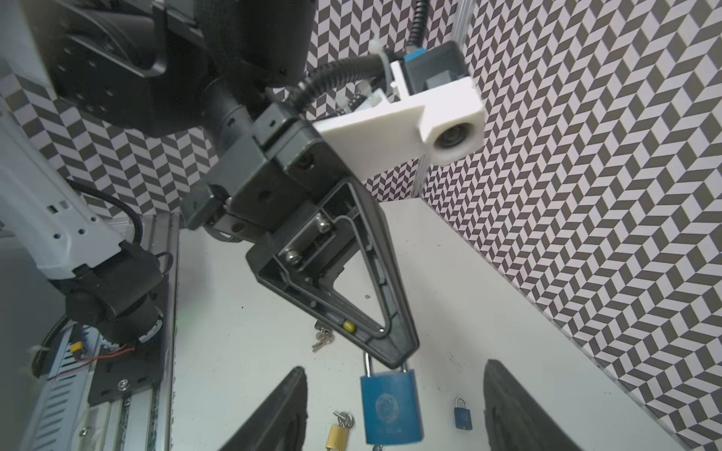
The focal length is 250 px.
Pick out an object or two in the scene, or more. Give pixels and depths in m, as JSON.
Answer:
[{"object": "small blue padlock", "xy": [461, 414], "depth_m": 0.384}]

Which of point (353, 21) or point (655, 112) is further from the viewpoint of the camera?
point (353, 21)

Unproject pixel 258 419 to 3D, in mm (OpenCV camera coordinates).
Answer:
(-34, 44, 65)

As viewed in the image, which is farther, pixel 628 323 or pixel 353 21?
pixel 353 21

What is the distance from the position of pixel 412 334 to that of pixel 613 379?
2.125ft

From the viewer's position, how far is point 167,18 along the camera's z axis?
12.9 centimetres

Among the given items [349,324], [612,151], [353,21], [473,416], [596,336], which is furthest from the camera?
[353,21]

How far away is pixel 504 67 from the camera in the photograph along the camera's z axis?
2.023 ft

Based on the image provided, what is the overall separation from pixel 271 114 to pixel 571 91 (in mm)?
632

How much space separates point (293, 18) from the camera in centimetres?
12.9

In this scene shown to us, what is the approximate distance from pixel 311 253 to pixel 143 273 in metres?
0.352

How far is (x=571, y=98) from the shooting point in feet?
1.686

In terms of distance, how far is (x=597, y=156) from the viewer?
0.492 m

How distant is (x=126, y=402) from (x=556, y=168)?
0.825m

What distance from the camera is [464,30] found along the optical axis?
683 millimetres

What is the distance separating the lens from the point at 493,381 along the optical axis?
8.5cm

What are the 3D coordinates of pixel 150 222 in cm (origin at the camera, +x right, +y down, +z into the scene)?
(-53.8, -3.5, 56.5)

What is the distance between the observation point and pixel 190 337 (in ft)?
1.316
